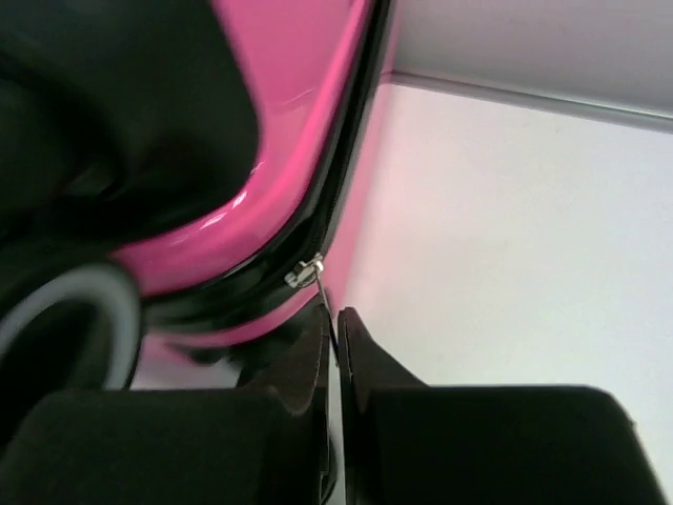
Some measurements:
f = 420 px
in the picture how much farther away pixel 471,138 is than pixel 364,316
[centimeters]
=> 7 centimeters.
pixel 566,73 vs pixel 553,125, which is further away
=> Pixel 566,73.
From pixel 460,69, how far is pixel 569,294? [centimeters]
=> 27 centimeters.
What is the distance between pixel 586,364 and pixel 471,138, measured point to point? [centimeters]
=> 19 centimeters.
